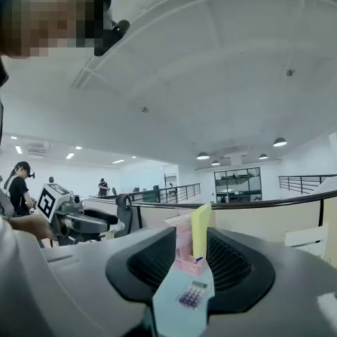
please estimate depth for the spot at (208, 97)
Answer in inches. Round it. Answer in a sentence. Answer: Measured from the camera, the spot at (208, 97) is 113 in away.
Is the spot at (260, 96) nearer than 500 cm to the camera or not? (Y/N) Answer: Y
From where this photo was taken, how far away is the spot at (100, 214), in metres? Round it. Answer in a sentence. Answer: The distance from the camera to the spot at (100, 214) is 0.29 m.
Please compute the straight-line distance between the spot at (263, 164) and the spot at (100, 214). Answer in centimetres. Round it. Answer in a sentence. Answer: The straight-line distance between the spot at (263, 164) and the spot at (100, 214) is 824 cm.
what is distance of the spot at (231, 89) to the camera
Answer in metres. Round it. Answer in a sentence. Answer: From the viewpoint of this photo, the spot at (231, 89) is 2.43 m away.
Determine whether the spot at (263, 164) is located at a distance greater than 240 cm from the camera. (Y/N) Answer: Y
